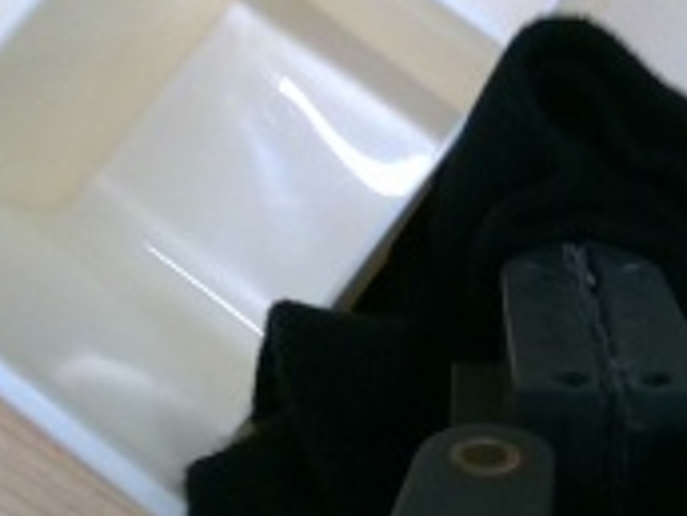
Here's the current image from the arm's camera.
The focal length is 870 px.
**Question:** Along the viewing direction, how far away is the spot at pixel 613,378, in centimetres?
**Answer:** The camera is 7.7 centimetres from the spot at pixel 613,378.

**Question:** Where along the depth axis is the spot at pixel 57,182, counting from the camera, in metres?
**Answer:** Estimated at 0.161 metres.

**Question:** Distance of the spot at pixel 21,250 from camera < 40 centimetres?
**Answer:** yes

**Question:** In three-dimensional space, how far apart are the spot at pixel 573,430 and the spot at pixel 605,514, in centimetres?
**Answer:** 0.9 centimetres or so.

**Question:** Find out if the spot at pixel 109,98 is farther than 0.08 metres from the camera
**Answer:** yes

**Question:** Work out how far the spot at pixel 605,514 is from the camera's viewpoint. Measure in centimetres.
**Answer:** The spot at pixel 605,514 sits about 7.6 centimetres away.

